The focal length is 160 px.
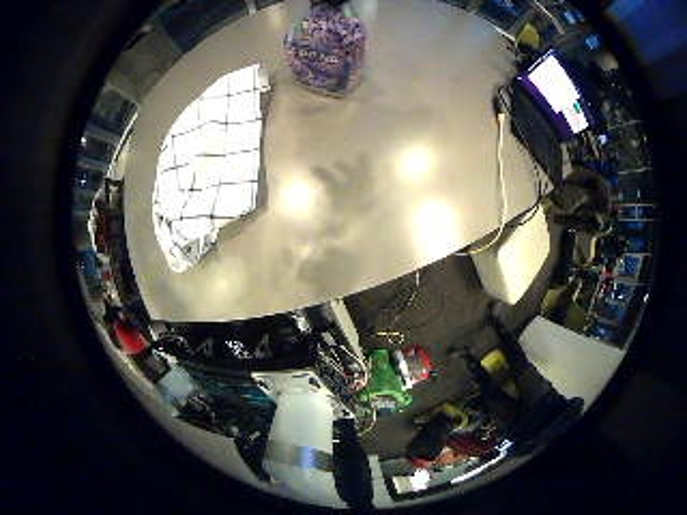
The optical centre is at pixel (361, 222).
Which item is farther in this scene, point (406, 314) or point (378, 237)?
point (406, 314)

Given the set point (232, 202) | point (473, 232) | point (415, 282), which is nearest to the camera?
point (232, 202)

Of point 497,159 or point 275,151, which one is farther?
point 497,159

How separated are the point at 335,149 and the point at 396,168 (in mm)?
104

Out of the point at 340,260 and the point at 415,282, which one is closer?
the point at 340,260

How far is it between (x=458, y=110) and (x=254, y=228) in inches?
18.18

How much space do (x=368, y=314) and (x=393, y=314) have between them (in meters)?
0.179

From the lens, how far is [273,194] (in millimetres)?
237

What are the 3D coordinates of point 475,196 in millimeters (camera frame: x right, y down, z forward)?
(218, -40, 281)

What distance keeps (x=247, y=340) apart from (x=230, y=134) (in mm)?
418

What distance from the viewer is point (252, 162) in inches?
8.36

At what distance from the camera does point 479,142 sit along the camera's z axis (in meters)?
0.284

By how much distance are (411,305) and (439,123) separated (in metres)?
1.109

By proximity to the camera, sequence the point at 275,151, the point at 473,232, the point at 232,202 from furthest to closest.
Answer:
the point at 473,232 > the point at 275,151 > the point at 232,202

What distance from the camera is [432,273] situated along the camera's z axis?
1.027 meters

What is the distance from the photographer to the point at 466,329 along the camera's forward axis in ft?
3.561

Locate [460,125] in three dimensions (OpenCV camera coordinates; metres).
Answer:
(0.198, -0.190, 0.278)

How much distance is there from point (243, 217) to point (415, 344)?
55.85 inches

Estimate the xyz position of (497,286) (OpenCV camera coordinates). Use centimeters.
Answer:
(86.3, 46.2, 81.3)

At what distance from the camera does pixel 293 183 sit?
0.791 ft

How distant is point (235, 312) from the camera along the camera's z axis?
22.3 cm

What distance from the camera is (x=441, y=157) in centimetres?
27.1

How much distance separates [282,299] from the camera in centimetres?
23.7
